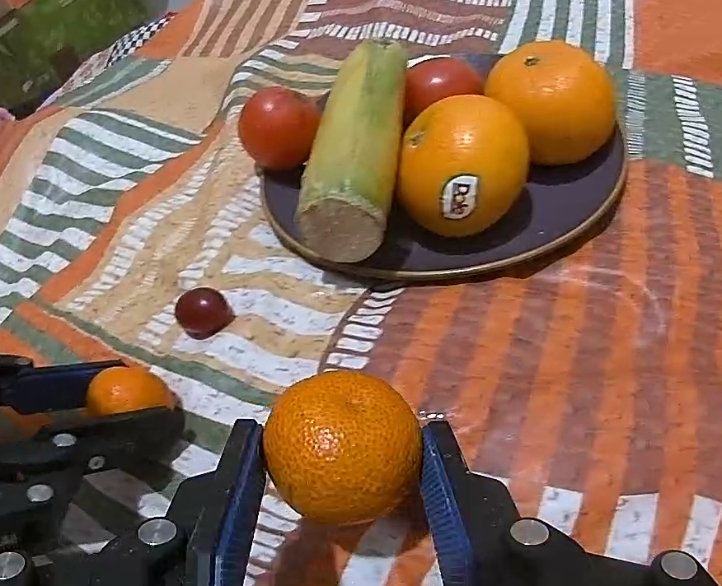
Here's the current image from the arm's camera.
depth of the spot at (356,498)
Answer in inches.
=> I'd estimate 4.0 inches.
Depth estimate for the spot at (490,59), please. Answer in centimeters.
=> Close to 29.7 centimeters.
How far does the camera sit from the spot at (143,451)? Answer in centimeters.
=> 16.0 centimeters or so.
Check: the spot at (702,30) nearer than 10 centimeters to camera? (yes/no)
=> No.
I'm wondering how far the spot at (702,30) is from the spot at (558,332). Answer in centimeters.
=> Somewhere around 33.1 centimeters.
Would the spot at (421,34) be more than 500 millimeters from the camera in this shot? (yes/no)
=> No.
